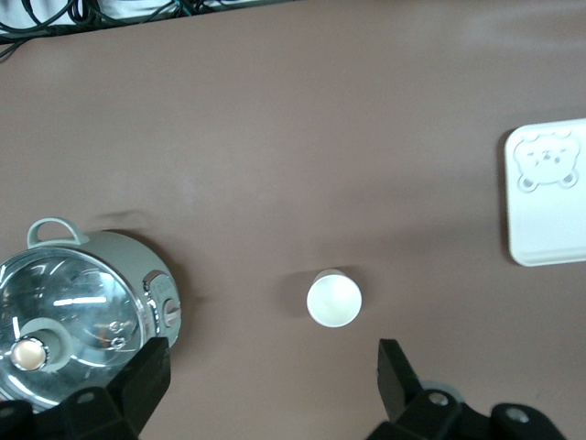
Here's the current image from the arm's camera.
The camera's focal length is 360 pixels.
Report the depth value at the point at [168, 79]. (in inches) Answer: 22 inches.
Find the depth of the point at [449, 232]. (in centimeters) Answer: 57 centimeters from the camera.
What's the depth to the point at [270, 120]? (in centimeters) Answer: 56 centimeters.
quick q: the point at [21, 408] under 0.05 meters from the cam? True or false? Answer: False.
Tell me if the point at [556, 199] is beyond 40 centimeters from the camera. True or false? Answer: True.
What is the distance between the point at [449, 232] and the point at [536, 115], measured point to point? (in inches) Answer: Around 9 inches, point to point.
